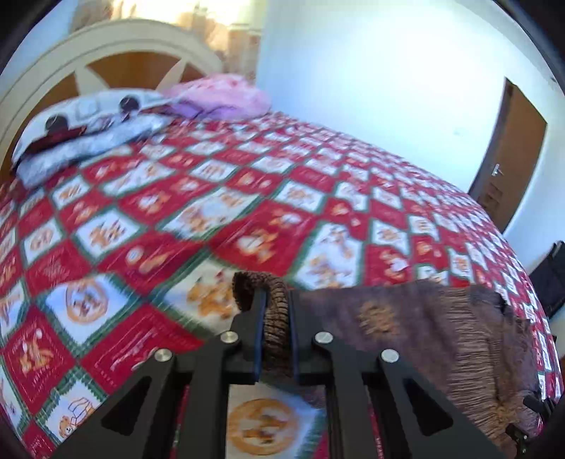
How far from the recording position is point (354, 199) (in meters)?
0.436

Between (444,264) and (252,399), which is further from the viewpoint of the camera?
(444,264)

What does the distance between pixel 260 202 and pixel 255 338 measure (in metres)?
0.283

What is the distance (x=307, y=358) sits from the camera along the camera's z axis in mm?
73

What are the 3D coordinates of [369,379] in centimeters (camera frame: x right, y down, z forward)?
(3.4, 5.0, 6.1)

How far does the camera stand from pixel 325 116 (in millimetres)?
1873

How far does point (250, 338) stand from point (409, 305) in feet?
0.790

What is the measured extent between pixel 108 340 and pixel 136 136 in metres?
0.564

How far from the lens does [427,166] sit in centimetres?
173.3

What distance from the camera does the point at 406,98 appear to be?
1.466m

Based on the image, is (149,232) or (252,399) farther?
(149,232)

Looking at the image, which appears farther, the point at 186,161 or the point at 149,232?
the point at 186,161

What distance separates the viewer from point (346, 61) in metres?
1.469

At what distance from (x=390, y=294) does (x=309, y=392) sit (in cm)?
16.8

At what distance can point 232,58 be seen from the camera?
1.101 meters

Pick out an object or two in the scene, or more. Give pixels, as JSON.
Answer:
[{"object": "arched cream headboard", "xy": [116, 46]}, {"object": "brown wooden door", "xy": [511, 152]}]

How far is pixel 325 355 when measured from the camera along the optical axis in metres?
0.073

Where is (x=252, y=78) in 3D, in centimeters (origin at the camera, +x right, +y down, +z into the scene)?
(-19.9, -134.9, 142.6)
